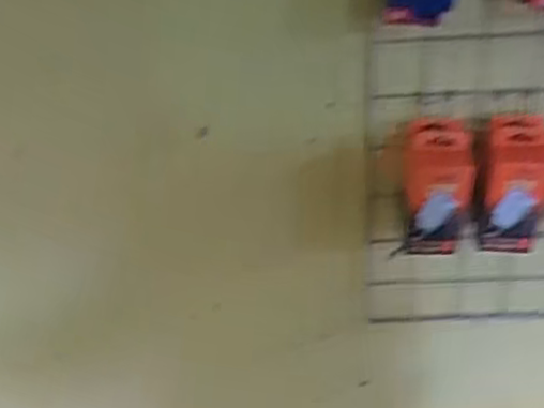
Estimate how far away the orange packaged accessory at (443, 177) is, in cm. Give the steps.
Edges: (438, 117), (438, 254)
Physical size ≈ 14.6 cm
Apparent size = 254 - 117 = 137 px
Focal length ≈ 760 px
Distance from the camera = focal length · physical size / apparent size = 760 · 14.6 / 137 = 81.0 cm
